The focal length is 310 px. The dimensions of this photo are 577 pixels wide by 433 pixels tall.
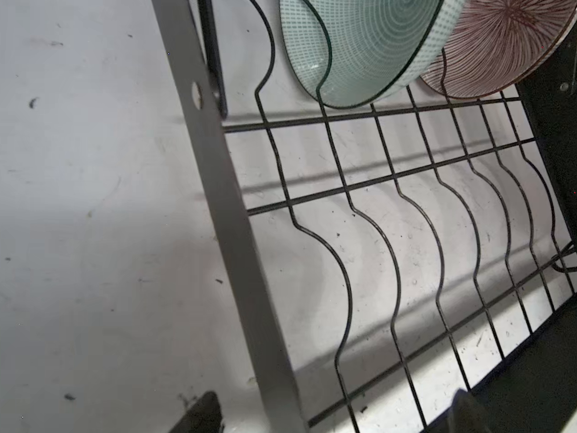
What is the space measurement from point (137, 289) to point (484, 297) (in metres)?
0.21

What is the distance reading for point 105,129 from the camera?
0.502 ft

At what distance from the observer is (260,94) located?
6.92 inches

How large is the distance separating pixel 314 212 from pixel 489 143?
18.2 centimetres

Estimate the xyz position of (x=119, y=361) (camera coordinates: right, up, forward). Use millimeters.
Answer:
(-67, -55, 134)

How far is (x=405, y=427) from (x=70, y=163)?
0.670 feet

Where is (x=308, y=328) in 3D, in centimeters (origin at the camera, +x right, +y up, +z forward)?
(1.1, -5.4, 15.6)

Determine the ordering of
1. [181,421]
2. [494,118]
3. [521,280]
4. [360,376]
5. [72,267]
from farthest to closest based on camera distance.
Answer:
[494,118], [521,280], [360,376], [72,267], [181,421]

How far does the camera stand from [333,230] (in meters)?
0.17

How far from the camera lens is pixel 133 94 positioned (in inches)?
6.31

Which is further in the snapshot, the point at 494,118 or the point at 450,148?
the point at 494,118

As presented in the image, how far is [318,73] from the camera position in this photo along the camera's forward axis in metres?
0.18

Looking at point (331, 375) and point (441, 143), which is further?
point (441, 143)

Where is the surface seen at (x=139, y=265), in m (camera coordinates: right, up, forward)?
(-0.063, -0.020, 0.144)

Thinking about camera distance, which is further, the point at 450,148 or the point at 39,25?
the point at 450,148

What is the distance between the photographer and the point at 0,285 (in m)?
0.13

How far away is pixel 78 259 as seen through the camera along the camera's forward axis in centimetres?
13.8

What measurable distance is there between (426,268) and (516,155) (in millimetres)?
161

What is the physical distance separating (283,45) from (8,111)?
13.2cm

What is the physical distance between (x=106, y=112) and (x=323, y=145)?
105 mm

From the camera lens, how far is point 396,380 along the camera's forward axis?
0.16m

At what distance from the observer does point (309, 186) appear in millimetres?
168

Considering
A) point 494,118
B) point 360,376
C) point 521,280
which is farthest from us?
point 494,118
